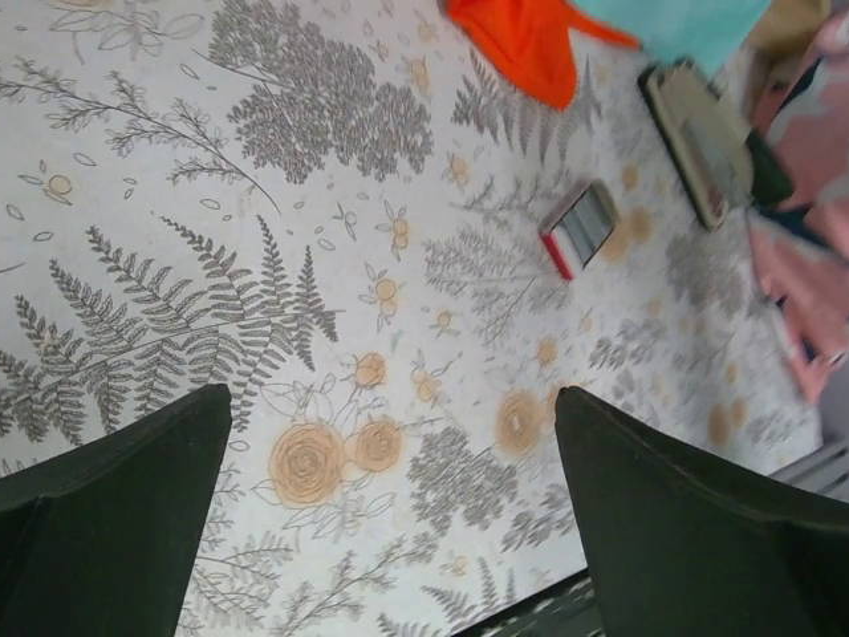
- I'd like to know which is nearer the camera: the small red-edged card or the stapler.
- Between the small red-edged card and the stapler, the one closer to the camera is the small red-edged card.
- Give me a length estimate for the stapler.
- Based on the photo, the length of the stapler is estimated at 5.4 inches.
